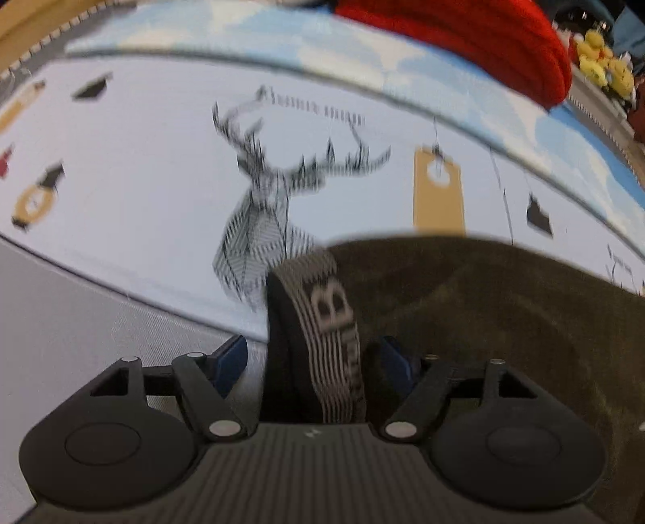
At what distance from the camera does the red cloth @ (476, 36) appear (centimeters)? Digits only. 42.9
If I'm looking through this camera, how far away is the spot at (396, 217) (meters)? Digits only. 0.276
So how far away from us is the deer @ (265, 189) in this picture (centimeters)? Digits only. 26.2
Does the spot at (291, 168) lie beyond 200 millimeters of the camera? Yes.
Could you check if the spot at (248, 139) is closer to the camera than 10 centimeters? No.
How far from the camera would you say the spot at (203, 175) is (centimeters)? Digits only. 25.7
